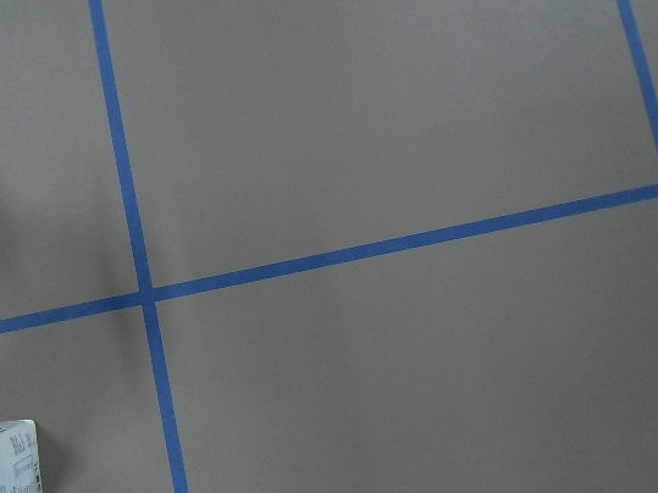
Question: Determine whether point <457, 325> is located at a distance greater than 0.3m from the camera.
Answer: yes

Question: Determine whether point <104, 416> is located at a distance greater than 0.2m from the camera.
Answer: yes

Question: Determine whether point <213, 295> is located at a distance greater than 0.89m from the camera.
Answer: no

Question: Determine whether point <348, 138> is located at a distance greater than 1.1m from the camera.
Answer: no

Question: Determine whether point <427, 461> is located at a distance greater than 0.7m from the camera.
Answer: no

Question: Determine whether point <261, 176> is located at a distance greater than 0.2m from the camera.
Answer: yes

